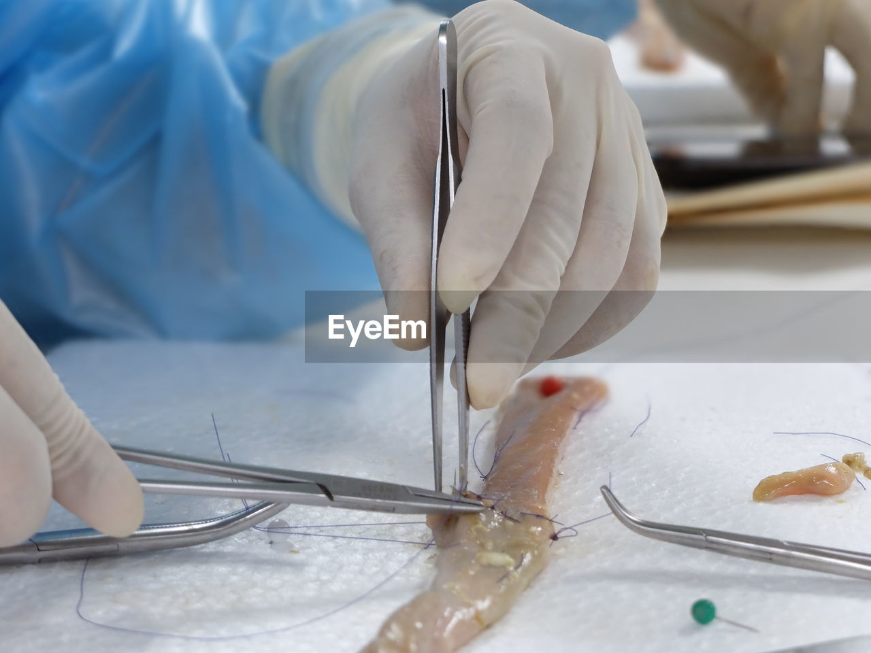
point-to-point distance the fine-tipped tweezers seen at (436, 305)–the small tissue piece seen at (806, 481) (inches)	4.4
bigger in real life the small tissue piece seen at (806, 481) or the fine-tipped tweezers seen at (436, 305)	fine-tipped tweezers
